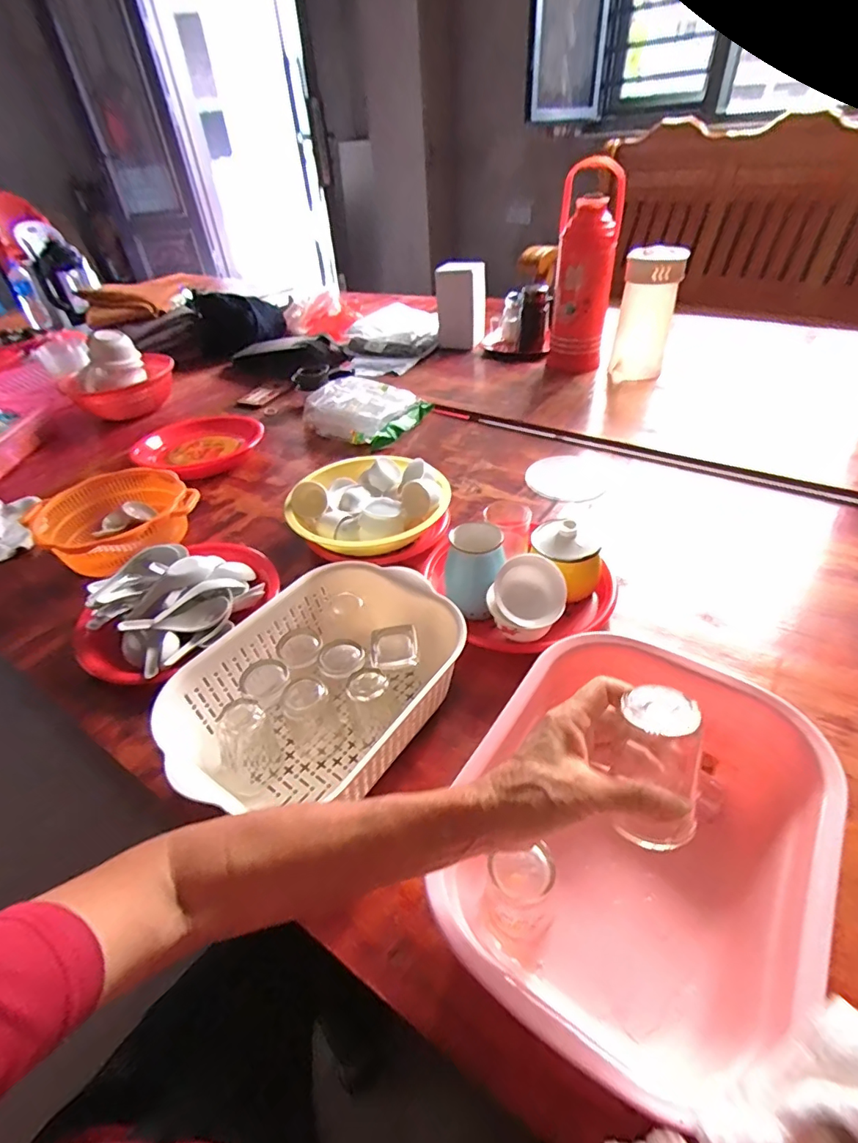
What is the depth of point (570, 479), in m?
0.923
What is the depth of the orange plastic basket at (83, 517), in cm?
85.1
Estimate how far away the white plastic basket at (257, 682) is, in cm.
53.8
